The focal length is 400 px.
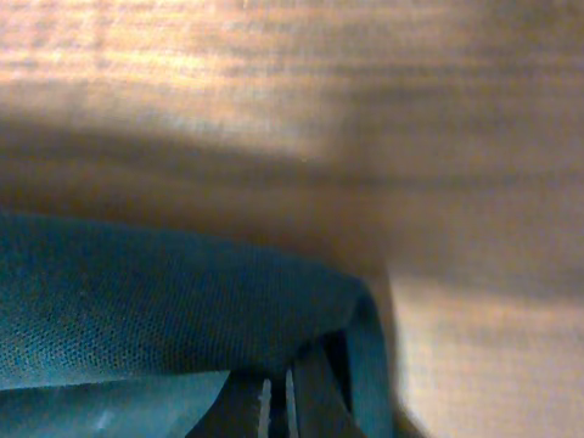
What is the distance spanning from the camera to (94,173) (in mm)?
138

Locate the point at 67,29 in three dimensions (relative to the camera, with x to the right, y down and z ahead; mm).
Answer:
(-79, -67, 135)

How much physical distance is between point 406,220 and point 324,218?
27 millimetres

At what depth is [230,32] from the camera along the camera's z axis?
0.129 meters

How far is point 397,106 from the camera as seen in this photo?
0.413ft

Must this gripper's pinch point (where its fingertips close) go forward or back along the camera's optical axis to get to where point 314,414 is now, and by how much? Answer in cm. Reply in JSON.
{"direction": "back", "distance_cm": 3.7}

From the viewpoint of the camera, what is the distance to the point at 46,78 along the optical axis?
0.450 feet

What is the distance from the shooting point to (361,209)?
0.130 m

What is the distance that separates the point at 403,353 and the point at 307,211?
5.7cm

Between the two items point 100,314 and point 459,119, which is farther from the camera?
point 459,119

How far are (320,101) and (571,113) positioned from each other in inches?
2.98

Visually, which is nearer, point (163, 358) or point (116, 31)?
point (163, 358)

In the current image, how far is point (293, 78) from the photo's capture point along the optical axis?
129 mm

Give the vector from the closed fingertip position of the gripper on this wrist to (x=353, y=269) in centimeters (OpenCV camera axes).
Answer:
(2.4, -1.8, 3.7)

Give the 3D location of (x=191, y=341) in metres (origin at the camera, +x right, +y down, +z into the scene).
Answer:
(-0.023, 0.029, 0.091)

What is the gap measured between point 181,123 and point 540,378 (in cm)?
14.4

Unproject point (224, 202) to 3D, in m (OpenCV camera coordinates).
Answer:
(-0.023, -0.006, 0.134)

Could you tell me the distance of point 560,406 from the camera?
0.420 ft

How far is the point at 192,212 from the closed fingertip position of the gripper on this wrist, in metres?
0.063

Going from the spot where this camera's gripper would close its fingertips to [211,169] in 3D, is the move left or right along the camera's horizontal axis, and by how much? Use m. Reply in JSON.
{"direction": "left", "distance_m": 0.024}

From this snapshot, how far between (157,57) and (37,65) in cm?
4.6

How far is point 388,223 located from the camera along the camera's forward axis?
0.129 meters

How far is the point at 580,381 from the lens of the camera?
0.127 metres

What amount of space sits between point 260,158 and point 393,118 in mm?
45

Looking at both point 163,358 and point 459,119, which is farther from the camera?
point 459,119
